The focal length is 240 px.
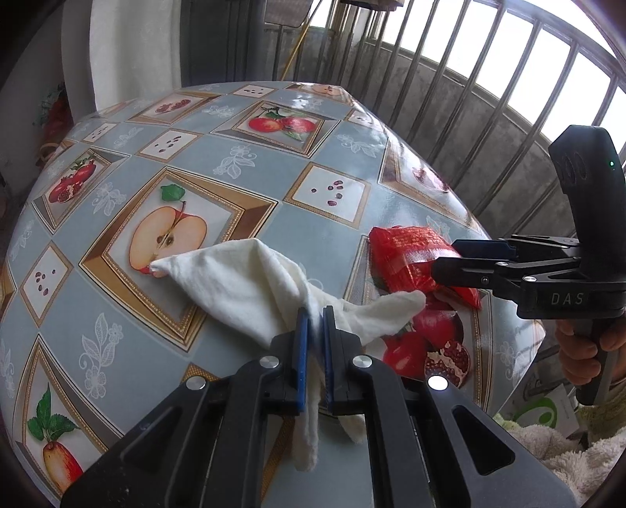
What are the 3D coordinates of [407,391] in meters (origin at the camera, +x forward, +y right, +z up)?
(0.068, 0.030, -0.045)

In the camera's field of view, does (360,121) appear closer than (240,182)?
No

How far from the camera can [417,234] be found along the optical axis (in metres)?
0.172

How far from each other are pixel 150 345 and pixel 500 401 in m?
0.255

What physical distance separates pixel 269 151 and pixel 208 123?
0.115 meters

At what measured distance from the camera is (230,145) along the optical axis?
0.235 m

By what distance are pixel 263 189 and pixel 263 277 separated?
95mm

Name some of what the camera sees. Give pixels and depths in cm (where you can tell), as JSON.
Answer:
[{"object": "wrapper", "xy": [406, 254], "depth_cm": 16.1}, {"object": "fruit-print cover", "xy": [195, 117], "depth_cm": 26.6}, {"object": "metal railing", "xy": [488, 78]}, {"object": "crumpled white cloth", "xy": [250, 281], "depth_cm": 13.7}]

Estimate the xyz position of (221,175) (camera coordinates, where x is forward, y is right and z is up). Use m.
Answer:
(0.204, -0.091, 0.077)

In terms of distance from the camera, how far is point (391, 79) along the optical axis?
2.976 ft

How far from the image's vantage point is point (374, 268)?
17.6 centimetres

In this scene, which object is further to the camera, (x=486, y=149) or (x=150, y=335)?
(x=486, y=149)

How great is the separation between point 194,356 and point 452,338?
0.573ft

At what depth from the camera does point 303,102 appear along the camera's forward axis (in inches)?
13.16

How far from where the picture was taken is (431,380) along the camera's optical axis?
2.57 inches

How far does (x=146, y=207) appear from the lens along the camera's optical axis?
16.9cm

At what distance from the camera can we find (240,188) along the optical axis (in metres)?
0.198

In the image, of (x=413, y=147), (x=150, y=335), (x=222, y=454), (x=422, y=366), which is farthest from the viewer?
(x=413, y=147)
